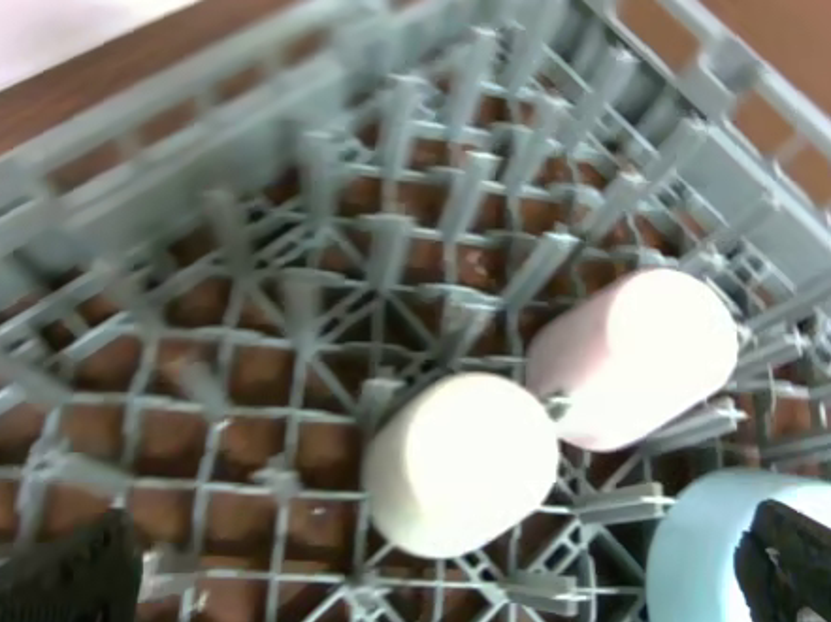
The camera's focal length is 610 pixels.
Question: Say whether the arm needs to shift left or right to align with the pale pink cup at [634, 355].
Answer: right

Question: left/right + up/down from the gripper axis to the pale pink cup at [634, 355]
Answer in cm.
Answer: right 8.2, down 3.9

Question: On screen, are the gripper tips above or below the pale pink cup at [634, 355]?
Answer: below

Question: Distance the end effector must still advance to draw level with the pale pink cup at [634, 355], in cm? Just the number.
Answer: 15.2

